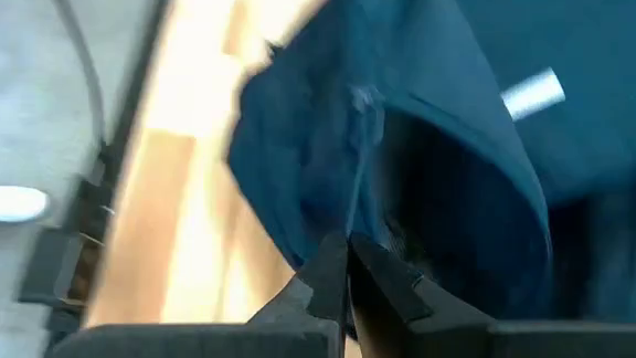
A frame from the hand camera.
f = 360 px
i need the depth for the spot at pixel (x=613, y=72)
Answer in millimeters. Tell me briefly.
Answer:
Roughly 296 millimetres from the viewpoint.
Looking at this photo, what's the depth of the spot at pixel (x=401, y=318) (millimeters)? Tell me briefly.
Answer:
It's roughly 60 millimetres from the lens.
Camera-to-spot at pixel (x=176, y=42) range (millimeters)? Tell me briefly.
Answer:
Around 338 millimetres.
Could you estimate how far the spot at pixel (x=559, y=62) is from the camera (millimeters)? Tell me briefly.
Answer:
Depth: 301 millimetres.
